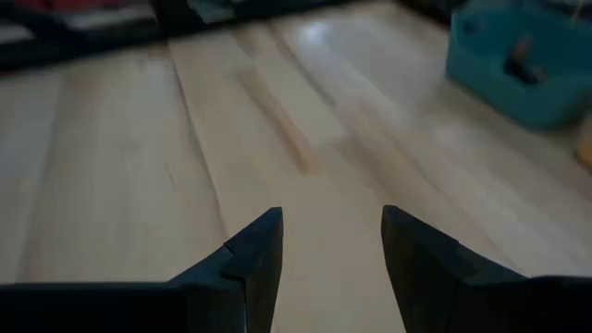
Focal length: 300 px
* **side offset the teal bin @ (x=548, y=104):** 203 millimeters to the right
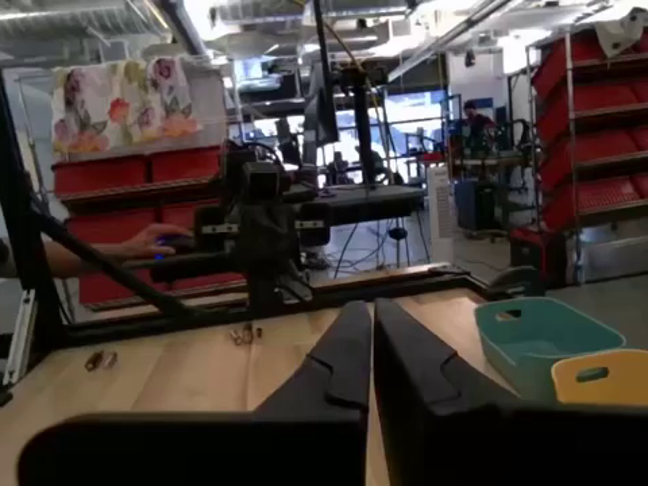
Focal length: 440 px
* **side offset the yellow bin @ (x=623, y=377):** 261 millimeters to the right
